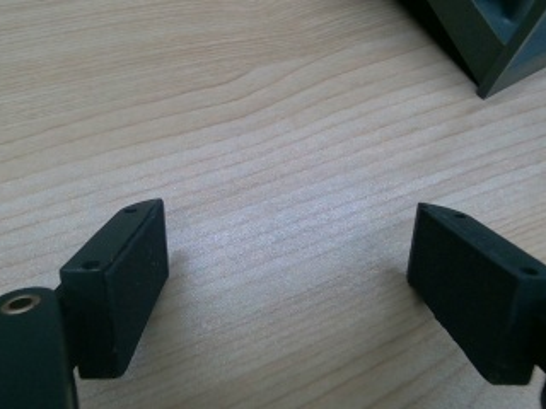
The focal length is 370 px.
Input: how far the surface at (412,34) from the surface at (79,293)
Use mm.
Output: 164 millimeters
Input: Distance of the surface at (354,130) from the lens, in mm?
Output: 135 millimeters
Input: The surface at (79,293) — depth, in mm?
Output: 61 millimeters
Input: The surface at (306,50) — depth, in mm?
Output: 155 millimeters
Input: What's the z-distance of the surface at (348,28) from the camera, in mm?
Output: 163 millimeters
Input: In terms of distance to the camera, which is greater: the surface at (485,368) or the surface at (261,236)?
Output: The surface at (261,236)
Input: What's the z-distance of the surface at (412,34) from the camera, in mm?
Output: 163 millimeters
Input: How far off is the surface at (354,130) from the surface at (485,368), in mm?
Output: 88 millimeters
